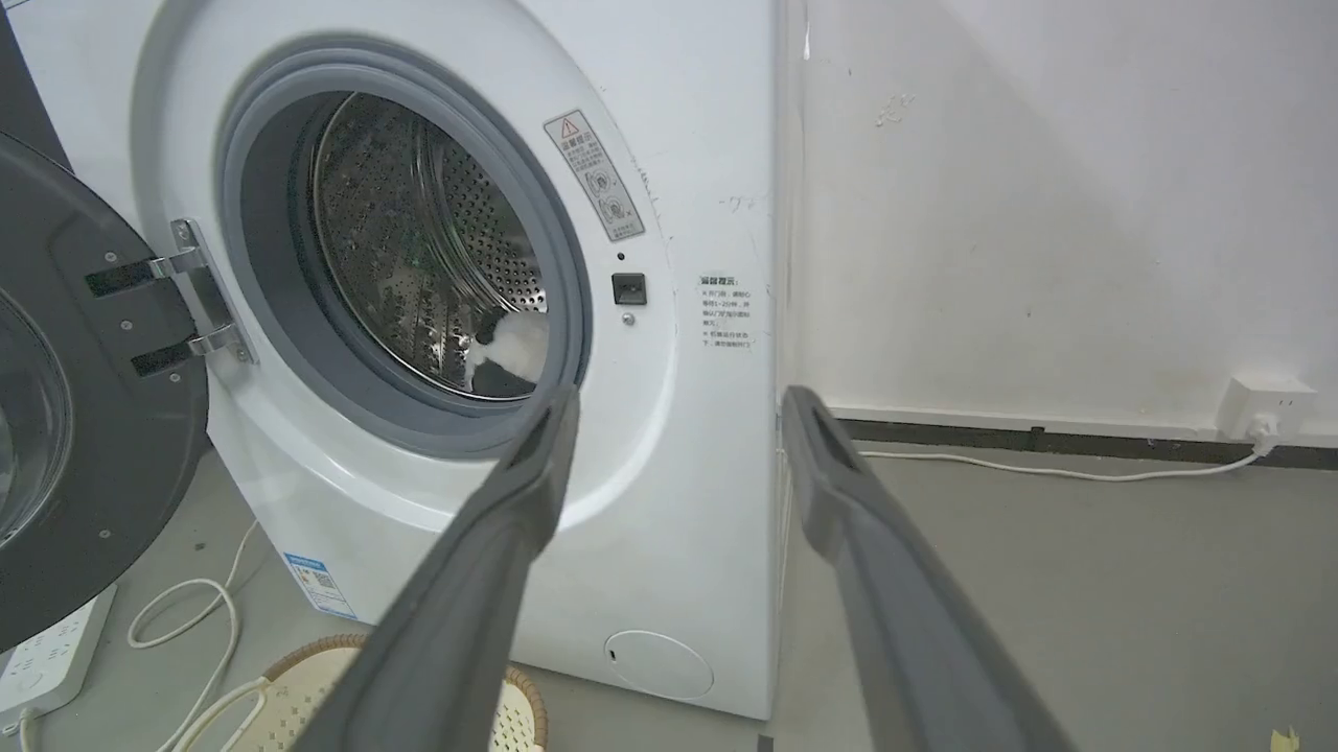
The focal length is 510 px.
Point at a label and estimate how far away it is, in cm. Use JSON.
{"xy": [573, 137], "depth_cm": 30.6}
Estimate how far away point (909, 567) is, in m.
0.070
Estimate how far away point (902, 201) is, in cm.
73.2
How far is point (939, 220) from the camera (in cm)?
72.9
